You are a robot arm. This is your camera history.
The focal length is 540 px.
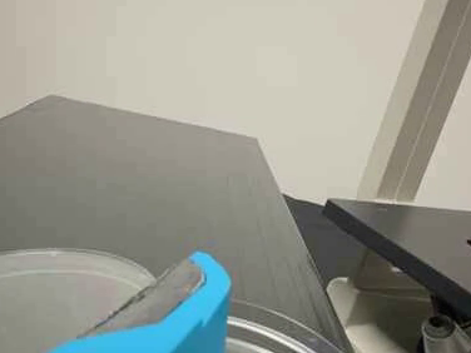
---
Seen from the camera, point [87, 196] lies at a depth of 357 mm.
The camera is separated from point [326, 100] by 1056 mm.
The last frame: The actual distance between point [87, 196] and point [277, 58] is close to 737 mm.
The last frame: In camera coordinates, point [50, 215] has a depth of 312 mm.
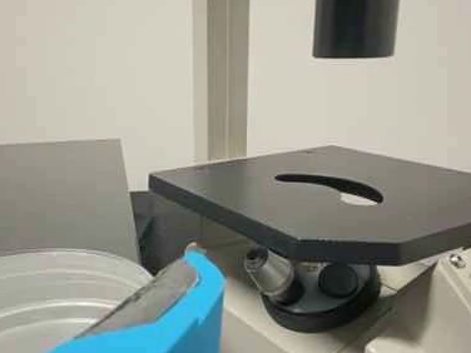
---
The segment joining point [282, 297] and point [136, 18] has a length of 797 mm.
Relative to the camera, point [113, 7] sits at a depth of 1007 mm.
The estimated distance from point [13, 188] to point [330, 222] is 300 mm.
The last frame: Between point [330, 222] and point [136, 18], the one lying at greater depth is point [136, 18].
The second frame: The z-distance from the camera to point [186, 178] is 378 mm.
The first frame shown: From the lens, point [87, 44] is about 1032 mm away.
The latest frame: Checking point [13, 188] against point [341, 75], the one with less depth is point [13, 188].
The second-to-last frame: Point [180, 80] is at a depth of 1047 mm.
